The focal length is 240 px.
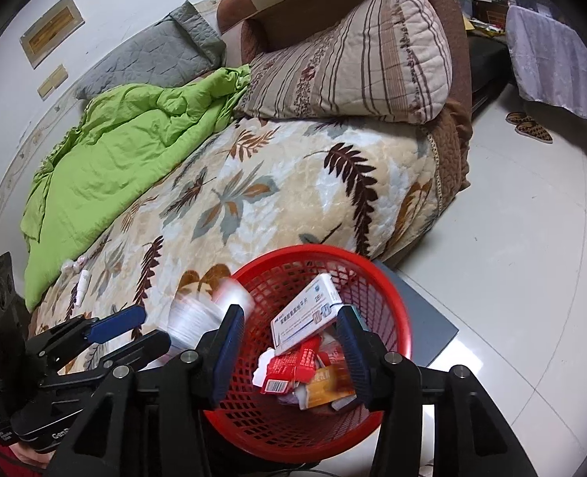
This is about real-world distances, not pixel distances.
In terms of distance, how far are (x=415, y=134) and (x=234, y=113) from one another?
0.549 meters

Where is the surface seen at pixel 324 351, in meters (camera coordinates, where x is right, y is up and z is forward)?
(0.037, -0.135, 0.263)

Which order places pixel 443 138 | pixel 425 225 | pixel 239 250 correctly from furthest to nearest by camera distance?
pixel 425 225 → pixel 443 138 → pixel 239 250

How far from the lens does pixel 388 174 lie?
31.7cm

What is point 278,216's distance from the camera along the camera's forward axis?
315mm

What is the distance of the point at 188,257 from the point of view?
32.2cm

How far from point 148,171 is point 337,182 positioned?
1.985ft

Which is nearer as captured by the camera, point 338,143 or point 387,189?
point 387,189

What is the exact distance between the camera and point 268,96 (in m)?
0.547

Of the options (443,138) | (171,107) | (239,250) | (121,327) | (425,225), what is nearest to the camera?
(121,327)

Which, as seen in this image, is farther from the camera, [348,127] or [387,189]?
[348,127]

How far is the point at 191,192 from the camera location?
476 mm

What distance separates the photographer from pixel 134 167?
25.63 inches

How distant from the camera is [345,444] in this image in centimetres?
12.1

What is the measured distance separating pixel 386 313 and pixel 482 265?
23.35 inches

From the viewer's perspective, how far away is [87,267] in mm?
509

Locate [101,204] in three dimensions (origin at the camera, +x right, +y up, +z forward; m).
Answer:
(-0.644, 0.124, 0.612)

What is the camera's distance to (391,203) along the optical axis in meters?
0.337

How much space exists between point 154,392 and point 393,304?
17.7 centimetres

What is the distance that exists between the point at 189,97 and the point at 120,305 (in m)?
0.610

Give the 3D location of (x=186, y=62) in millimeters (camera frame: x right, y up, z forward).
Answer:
(-439, 742, 725)

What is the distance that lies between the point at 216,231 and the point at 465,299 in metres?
0.632

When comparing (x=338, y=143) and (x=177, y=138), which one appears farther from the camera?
(x=177, y=138)
